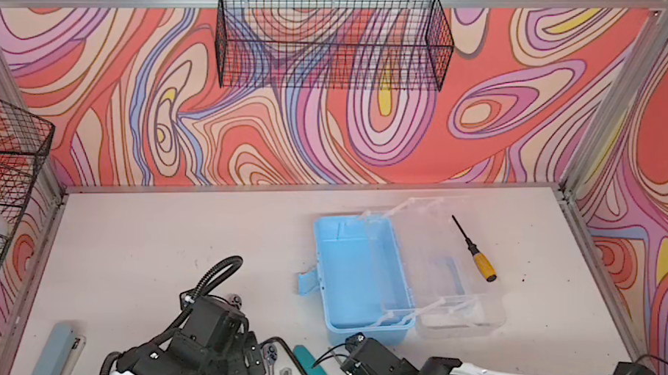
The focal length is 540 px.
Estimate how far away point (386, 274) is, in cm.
106.8
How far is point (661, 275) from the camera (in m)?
0.99
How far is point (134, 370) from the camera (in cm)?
58.1
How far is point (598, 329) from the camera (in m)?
1.01
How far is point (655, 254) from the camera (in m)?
0.99
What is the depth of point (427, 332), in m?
1.00
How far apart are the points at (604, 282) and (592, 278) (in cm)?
7.3
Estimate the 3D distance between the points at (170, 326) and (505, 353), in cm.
63.1
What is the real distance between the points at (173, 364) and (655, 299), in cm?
90.8
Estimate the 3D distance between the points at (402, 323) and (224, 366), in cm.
34.8
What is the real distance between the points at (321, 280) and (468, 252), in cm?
27.3
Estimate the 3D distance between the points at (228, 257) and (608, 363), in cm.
74.1
